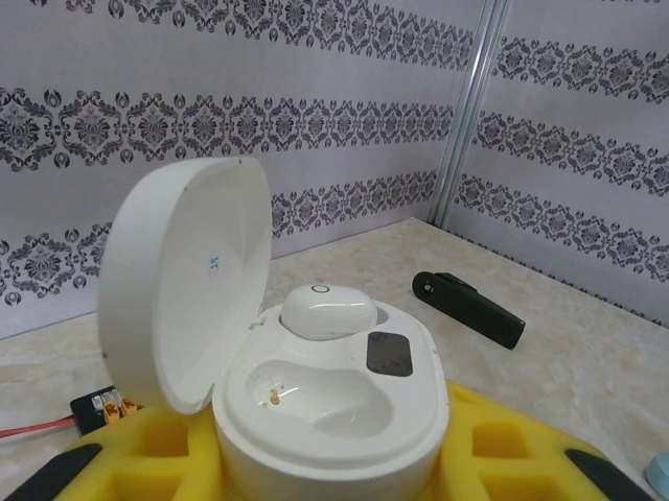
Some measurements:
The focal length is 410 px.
How far away does point <101, 315> sit from the point where this was shot?
Answer: Approx. 5.0 cm
Straight-line distance, point <456, 338> to point <203, 122>?
Answer: Approx. 40.2 cm
Compare the depth of point <561, 97> and point <78, 256>; which is closer to the camera?
Answer: Point <78, 256>
between point <432, 308> and point <203, 122> which is further from camera
Answer: Point <432, 308>
